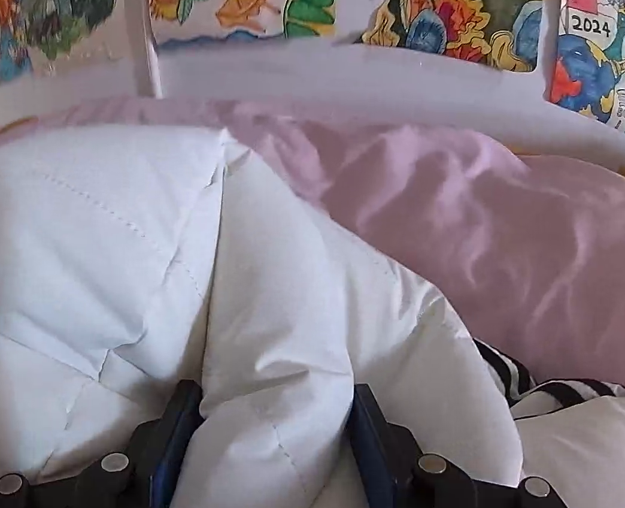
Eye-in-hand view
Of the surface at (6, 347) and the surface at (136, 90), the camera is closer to the surface at (6, 347).
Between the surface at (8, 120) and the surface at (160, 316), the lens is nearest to the surface at (160, 316).
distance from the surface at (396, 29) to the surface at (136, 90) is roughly 391 millimeters
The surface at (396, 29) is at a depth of 376 millimeters.
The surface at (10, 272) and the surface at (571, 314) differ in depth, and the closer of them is the surface at (10, 272).
